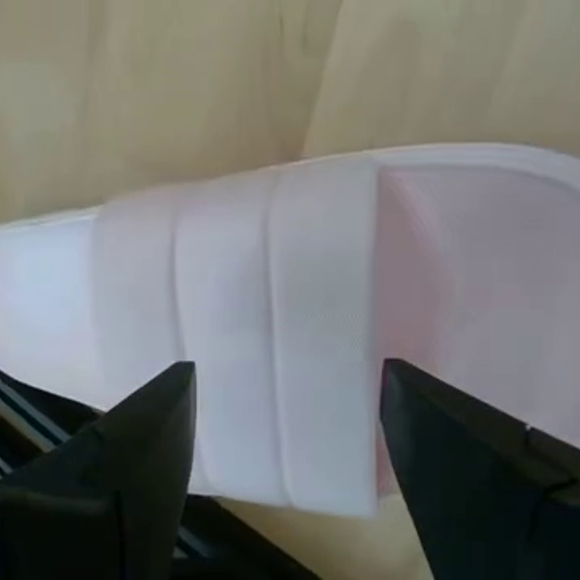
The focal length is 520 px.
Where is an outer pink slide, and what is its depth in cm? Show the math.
Location: (461, 258)
Edge pixels: (294, 164), (357, 515)
Size in the image = sqrt((357 - 294)^2 + (515 - 164)^2) = 357 px
Real size: about 8.7 cm
Distance = focal length * real size / size in the image = 520 * 8.7 / 357 = 12.7 cm
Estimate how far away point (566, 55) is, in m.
0.12
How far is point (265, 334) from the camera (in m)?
0.12
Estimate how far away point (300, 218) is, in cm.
11.6
